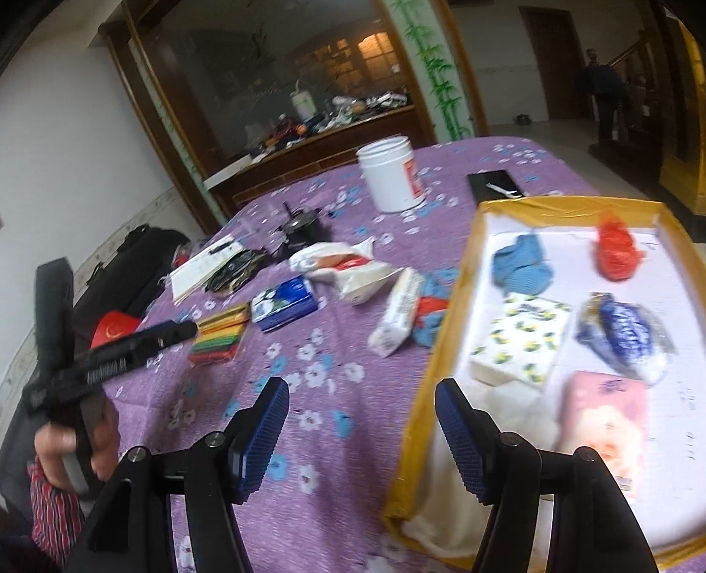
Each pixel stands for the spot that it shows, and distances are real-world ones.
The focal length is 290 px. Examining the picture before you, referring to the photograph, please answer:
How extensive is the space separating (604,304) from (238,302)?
43.0 cm

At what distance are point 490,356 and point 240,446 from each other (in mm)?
152

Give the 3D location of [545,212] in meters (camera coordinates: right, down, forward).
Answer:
(0.208, -0.085, 0.255)

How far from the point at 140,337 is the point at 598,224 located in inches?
17.31

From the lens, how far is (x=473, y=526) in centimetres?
9.1

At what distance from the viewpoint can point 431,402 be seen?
15.4 centimetres

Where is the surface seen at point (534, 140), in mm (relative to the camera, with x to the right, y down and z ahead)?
(2163, -1822, 2634)

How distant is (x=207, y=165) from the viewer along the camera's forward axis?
1439 mm

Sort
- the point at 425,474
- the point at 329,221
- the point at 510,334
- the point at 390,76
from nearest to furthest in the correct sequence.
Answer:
the point at 425,474, the point at 510,334, the point at 329,221, the point at 390,76

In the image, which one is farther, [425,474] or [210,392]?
[210,392]

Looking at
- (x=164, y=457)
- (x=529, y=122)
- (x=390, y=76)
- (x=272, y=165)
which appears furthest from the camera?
(x=529, y=122)

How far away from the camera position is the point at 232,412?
0.24 m

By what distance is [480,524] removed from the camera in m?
0.09

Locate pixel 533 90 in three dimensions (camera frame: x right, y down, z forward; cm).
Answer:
(268.7, -306.3, 295.9)

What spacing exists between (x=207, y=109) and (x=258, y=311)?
170.6 centimetres

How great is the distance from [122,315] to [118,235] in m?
0.83

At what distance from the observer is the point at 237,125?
1400 millimetres

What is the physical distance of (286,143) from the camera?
1.29 meters

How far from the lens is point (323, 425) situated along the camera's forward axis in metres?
0.20

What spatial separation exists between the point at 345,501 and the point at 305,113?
1558 mm

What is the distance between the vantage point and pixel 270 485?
0.17 metres

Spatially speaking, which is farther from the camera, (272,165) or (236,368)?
(272,165)
